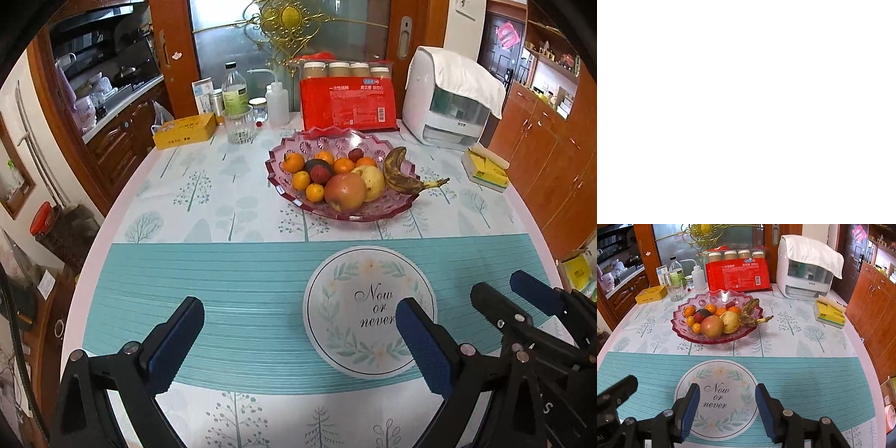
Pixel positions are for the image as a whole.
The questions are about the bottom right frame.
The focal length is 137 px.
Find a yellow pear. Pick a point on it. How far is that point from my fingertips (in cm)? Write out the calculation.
Where the fingertips would meet: at (728, 388), depth ~ 12.9 cm
Yellow pear: at (731, 322), depth ~ 36.7 cm
Forward = object depth - fingertip depth = 36.7 - 12.9 = 23.8 cm
Right of the fingertips ~ 0.8 cm
Down from the fingertips ~ -11.5 cm
Straight-line distance = sqrt(forward**2 + right**2 + down**2) = sqrt(23.8**2 + 0.8**2 + (-11.5)**2) = 26.4 cm
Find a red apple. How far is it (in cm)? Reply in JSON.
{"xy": [712, 326], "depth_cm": 34.7}
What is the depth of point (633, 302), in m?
1.351
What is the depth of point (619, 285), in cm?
103.7
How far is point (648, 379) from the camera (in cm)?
33.4
